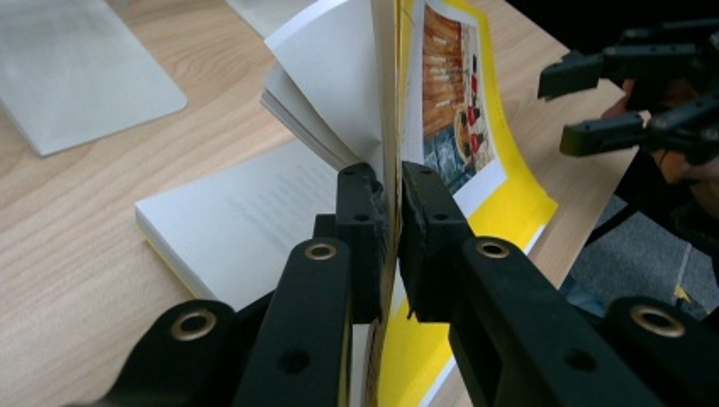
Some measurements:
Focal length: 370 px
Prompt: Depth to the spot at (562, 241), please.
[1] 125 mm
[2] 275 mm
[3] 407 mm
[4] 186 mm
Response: 2

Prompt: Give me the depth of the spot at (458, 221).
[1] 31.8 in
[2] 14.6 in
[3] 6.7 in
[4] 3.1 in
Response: 4

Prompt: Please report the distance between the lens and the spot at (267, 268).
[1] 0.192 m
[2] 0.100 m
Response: 1

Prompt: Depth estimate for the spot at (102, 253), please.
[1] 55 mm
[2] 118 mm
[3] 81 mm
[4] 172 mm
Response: 4

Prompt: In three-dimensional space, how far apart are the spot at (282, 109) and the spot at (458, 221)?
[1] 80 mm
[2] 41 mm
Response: 1

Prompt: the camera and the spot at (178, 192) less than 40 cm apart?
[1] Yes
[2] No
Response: 1

